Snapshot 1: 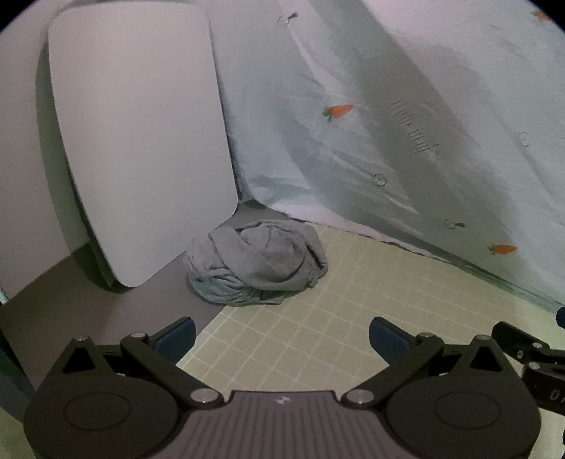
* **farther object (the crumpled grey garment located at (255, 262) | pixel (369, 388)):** the crumpled grey garment located at (255, 262)
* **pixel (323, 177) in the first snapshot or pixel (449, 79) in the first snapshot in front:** pixel (449, 79) in the first snapshot
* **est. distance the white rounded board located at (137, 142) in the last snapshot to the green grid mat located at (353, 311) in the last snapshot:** 49 cm
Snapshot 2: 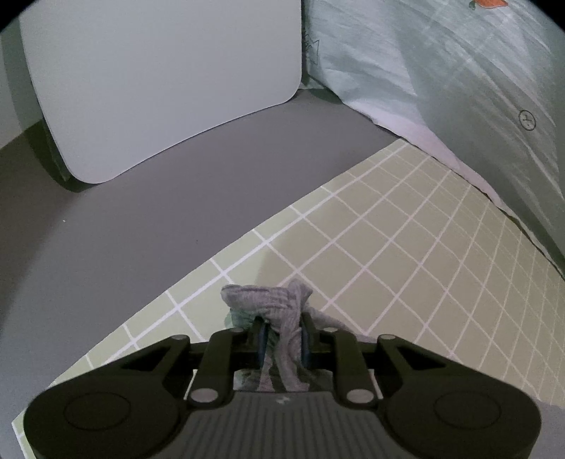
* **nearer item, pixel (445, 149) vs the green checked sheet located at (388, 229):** the green checked sheet located at (388, 229)
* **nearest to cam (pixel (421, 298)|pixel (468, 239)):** pixel (421, 298)
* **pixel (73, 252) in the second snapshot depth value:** 20 cm
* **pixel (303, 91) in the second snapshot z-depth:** 40 cm
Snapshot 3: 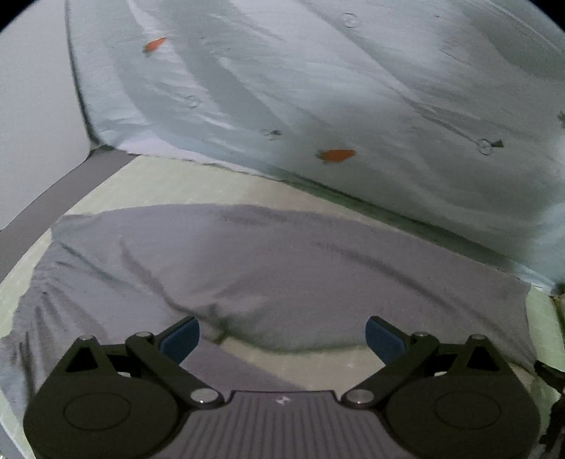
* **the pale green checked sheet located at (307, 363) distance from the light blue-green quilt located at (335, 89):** 40 cm
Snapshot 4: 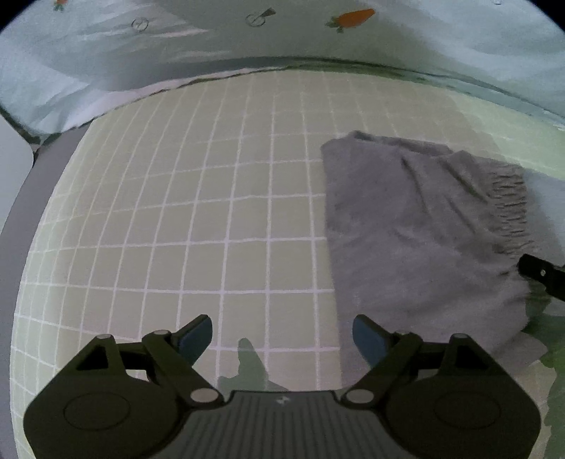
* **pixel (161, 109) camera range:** 33 cm
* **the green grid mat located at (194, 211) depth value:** 24 cm
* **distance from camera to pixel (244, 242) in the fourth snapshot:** 23 cm
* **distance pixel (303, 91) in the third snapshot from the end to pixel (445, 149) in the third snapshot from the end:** 25 cm
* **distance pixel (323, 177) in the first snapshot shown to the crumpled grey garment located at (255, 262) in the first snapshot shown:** 30 cm
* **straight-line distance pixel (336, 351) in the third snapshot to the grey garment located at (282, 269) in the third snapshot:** 14 cm
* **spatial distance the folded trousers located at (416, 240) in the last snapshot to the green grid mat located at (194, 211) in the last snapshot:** 21 cm
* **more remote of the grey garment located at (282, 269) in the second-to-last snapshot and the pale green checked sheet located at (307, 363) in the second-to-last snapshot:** the grey garment
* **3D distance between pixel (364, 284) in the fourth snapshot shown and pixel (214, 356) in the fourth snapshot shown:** 13 cm
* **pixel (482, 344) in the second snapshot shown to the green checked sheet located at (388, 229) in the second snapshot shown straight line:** 15 cm
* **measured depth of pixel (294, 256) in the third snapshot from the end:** 22 cm
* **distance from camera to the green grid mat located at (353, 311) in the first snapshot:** 43 cm
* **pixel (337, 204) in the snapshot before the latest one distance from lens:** 51 cm
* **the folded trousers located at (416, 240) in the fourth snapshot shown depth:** 21 cm
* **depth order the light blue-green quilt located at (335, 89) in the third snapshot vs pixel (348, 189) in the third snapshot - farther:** pixel (348, 189) in the third snapshot
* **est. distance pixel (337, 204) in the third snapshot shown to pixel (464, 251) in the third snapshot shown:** 30 cm
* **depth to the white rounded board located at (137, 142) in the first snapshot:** 40 cm
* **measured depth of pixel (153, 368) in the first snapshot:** 7 cm
